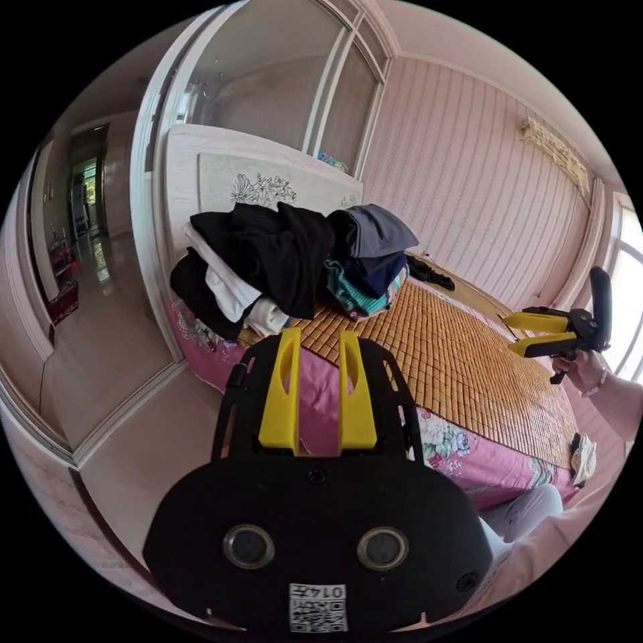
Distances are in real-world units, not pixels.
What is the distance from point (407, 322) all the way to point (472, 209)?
1.73 meters

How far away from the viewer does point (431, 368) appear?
533 millimetres

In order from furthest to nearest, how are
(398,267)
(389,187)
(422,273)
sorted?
(389,187) > (422,273) > (398,267)

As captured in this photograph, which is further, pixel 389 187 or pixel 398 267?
pixel 389 187

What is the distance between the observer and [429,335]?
2.213 ft

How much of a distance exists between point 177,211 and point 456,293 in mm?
1703

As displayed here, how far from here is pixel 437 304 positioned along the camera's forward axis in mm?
940

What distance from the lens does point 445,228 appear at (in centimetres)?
155.5

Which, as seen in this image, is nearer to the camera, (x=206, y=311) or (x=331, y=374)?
(x=206, y=311)

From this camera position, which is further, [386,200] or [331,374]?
[386,200]

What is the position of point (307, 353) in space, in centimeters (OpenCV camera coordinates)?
(-4.1, 6.3, 46.4)

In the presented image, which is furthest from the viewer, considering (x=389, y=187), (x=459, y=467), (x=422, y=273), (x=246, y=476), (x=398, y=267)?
(x=389, y=187)

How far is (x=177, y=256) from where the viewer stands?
0.51 metres

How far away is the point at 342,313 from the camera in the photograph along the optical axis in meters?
0.63

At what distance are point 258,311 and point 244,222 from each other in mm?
176

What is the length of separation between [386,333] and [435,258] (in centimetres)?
172.4

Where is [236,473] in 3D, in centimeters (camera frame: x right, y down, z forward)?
(-2.7, 4.5, 4.4)

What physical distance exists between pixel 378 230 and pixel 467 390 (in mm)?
583

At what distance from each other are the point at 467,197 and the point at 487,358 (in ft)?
5.53

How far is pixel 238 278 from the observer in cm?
30.3

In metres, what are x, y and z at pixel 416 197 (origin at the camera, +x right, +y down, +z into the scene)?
(0.938, -1.323, 1.510)

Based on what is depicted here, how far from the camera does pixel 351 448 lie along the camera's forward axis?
2.39 inches

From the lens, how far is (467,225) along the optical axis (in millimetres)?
1418
